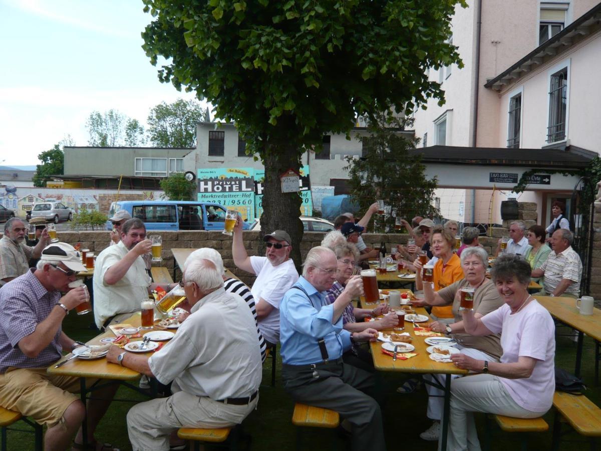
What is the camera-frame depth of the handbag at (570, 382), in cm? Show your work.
Opposite edges: (555, 386), (585, 386)
Physical span across the view ≈ 22.1 cm
Apparent span = 585 - 555 = 30 px
Focal length ≈ 480 px
Depth = focal length · physical span / apparent span = 480 · 22.1 / 30 = 353.6 cm
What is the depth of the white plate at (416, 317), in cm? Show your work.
Opposite edges: (404, 318), (428, 318)
Physical span across the view ≈ 21.9 cm
Apparent span = 428 - 404 = 24 px
Depth = focal length · physical span / apparent span = 480 · 21.9 / 24 = 438.0 cm
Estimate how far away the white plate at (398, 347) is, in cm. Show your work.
Opposite edges: (381, 346), (414, 348)
Physical span across the view ≈ 24.4 cm
Apparent span = √((414 - 381)² + (348 - 346)²) = 33 px
Depth = focal length · physical span / apparent span = 480 · 24.4 / 33 = 354.9 cm
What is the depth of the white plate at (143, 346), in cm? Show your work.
Opposite edges: (123, 346), (159, 346)
Physical span across the view ≈ 24.5 cm
Apparent span = 159 - 123 = 36 px
Depth = focal length · physical span / apparent span = 480 · 24.5 / 36 = 326.7 cm
